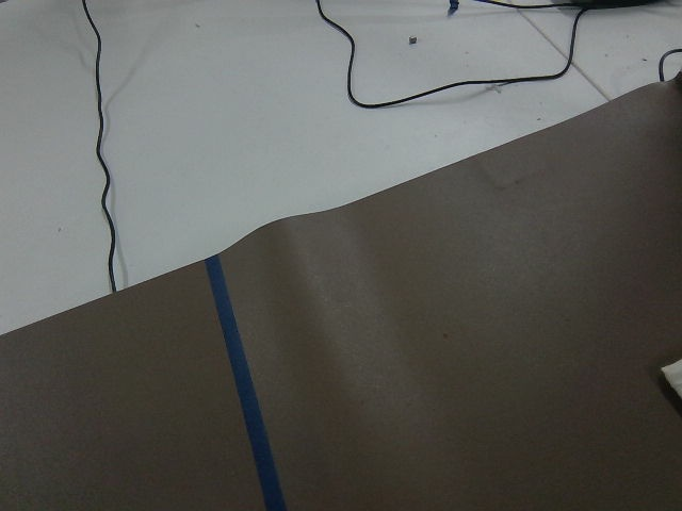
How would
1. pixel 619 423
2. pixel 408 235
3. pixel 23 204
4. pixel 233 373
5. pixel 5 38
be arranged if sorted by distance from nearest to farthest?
pixel 619 423 < pixel 233 373 < pixel 408 235 < pixel 23 204 < pixel 5 38

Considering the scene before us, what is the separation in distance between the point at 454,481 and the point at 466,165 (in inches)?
8.28

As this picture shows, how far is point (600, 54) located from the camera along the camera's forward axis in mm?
540

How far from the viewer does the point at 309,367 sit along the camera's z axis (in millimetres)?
293

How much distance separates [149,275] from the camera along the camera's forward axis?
0.47m

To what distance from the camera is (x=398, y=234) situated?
1.092ft

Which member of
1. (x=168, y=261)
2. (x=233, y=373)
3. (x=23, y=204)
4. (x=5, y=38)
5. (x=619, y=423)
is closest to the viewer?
(x=619, y=423)

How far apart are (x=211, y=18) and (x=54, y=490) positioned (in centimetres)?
60.5

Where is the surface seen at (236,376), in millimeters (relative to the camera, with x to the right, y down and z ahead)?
(-63, 71, 296)

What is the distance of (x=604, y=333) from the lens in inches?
11.05

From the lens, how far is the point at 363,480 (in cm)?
25.8

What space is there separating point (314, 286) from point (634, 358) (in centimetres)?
18.8

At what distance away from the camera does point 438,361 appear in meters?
0.28

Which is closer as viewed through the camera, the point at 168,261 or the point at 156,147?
the point at 168,261

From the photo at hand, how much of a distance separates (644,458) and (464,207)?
0.579 ft

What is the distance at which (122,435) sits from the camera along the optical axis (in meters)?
0.29

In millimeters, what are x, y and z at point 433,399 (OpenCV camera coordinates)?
(51, 78, 275)

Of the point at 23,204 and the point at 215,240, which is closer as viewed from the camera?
the point at 215,240

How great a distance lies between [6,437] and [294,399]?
0.18 metres

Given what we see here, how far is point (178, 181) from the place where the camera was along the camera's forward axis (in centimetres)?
52.5

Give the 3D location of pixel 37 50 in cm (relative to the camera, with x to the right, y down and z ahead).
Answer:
(-42.4, -29.1, 68.8)

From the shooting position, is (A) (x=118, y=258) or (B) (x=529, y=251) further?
(A) (x=118, y=258)
